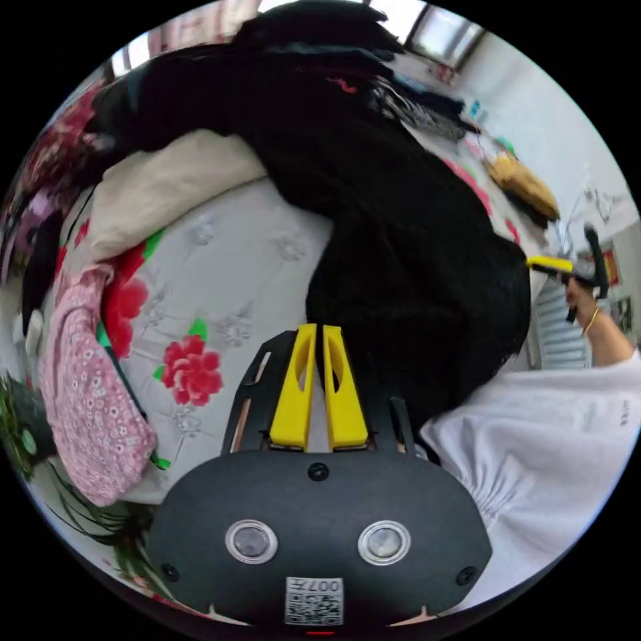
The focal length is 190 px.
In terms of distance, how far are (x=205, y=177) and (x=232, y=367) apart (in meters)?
0.286

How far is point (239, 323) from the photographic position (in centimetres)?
21.3

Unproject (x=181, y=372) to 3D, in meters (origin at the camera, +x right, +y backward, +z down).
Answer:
(-0.175, -0.192, 0.057)

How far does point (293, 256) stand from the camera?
237 mm

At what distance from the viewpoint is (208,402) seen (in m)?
0.190

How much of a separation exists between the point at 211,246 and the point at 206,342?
5.18 inches

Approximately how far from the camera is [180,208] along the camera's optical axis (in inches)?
8.08

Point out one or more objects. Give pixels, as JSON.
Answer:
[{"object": "black long skirt", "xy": [400, 247]}]

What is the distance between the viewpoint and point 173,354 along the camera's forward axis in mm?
194

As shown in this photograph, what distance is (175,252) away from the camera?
212mm

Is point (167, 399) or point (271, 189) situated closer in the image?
point (167, 399)

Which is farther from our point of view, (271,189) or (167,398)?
(271,189)

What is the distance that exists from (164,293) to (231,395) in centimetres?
16.8

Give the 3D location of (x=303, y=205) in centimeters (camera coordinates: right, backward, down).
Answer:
(-2.8, -24.9, -18.1)

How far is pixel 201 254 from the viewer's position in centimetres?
21.8

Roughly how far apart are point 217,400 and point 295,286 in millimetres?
169

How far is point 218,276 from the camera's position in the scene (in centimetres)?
21.7
